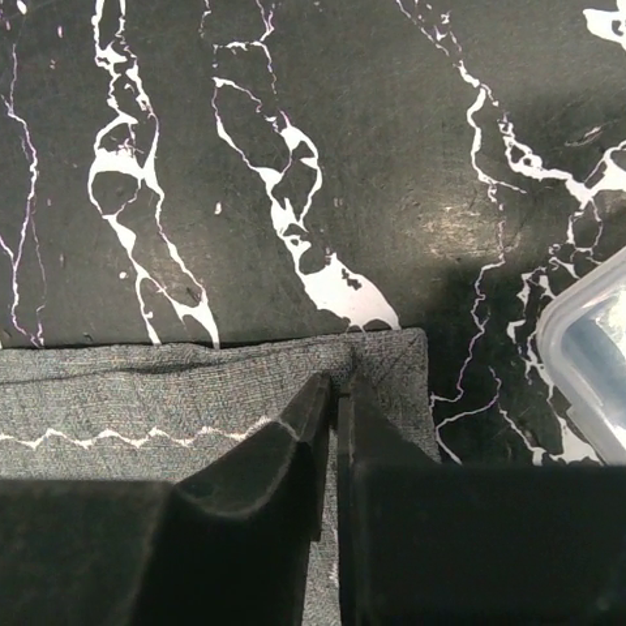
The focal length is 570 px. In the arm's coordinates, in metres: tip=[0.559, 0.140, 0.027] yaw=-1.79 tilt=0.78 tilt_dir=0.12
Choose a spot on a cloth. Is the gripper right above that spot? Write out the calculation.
Cloth: pixel (120, 411)
Spot straight below the gripper: (341, 378)
Error right in the picture ≈ -0.073 m
Error up in the picture ≈ -0.015 m
Picture right, in the arm's axes = (cos(yaw), sin(yaw)) = (cos(-1.79), sin(-1.79)) = (-0.217, -0.976)
Picture up, in the arm's axes = (-sin(yaw), cos(yaw)) = (0.976, -0.217)
Move = error right * picture right + error up * picture up = -0.073 * (-0.217, -0.976) + (-0.015) * (0.976, -0.217) = (0.001, 0.075) m
Target = tip + move = (0.559, 0.140) + (0.001, 0.075) = (0.560, 0.215) m
Distance to move = sqrt(0.001^2 + 0.075^2) = 0.075 m
Lined up (within 0.02 m)? 0.075 >= 0.02, so no
